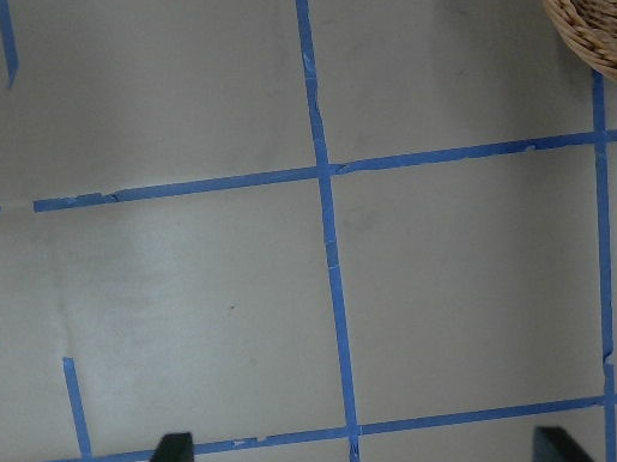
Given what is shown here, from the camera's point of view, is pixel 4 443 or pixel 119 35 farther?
pixel 4 443

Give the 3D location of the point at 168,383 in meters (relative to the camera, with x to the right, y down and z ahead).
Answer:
(-0.124, 0.136, 0.493)

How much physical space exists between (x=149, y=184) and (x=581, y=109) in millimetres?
367

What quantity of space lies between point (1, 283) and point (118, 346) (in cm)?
11.2

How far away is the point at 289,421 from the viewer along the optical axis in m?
0.499

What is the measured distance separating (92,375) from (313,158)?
271mm

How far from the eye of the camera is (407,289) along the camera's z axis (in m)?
0.482

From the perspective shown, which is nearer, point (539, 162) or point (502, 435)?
point (539, 162)

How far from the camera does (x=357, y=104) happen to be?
1.514 ft

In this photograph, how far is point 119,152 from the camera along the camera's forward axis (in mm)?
467

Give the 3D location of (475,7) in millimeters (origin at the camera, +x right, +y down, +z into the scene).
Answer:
(135, -181, 451)

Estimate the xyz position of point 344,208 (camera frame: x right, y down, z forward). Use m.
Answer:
(0.031, -0.019, 0.473)

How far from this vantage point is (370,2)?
0.451 meters

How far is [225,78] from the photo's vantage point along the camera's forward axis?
0.459m

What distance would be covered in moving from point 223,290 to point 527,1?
1.137ft

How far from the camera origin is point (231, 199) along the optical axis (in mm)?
472

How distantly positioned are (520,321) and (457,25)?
0.257 metres

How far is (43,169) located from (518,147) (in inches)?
15.63

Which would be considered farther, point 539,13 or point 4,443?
point 4,443

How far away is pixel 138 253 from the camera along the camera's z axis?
47.8 cm

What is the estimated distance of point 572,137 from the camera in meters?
0.464
